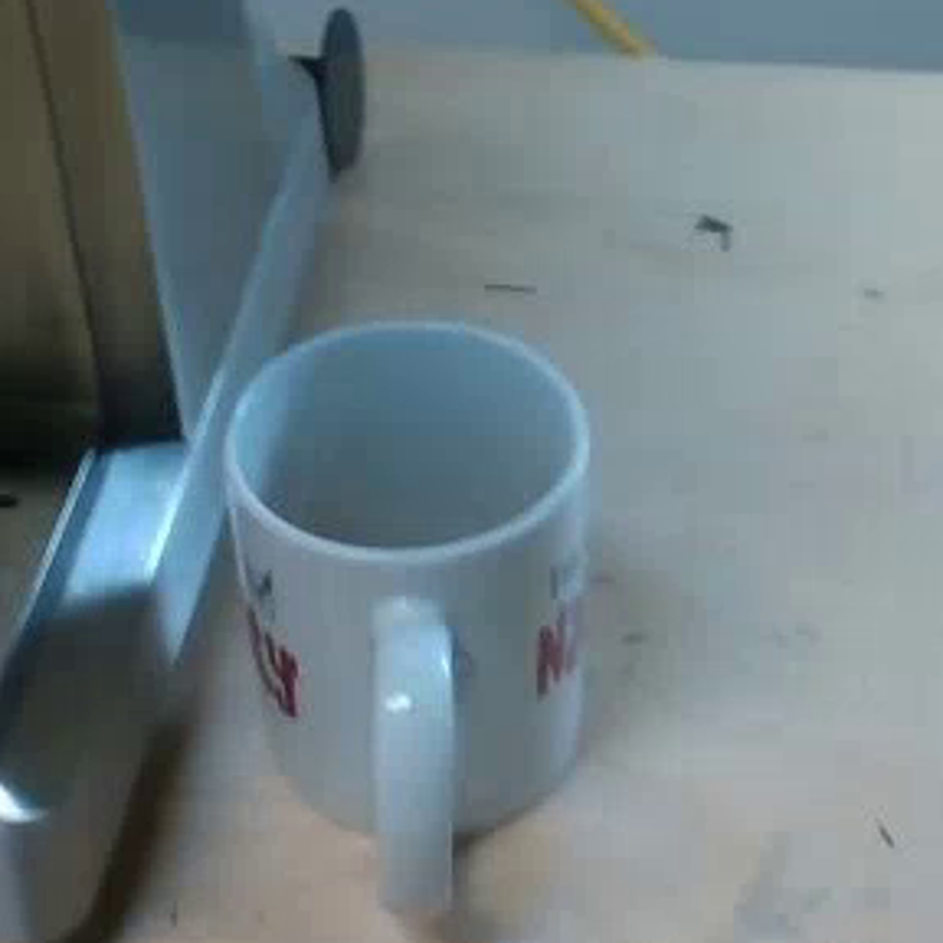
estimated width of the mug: 7.6 cm
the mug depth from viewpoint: 48.5 cm
